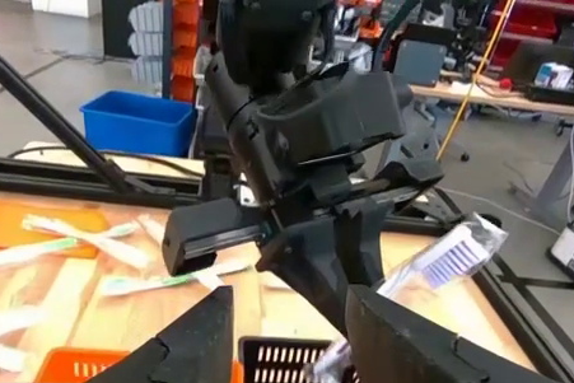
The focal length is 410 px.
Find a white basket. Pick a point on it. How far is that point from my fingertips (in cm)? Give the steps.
Where the fingertips would meet: at (288, 301), depth: about 10.9 cm
White basket: at (147, 20), depth: about 243.5 cm
Forward = object depth - fingertip depth = 243.5 - 10.9 = 232.6 cm
Right of the fingertips: about -61.6 cm
Down from the fingertips: about -127.2 cm
Straight-line distance = sqrt(forward^2 + right^2 + down^2) = sqrt(232.6^2 + (-61.6)^2 + (-127.2)^2) = 272.2 cm
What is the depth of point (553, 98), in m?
2.14
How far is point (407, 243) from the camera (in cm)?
62.3
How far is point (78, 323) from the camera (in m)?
0.41
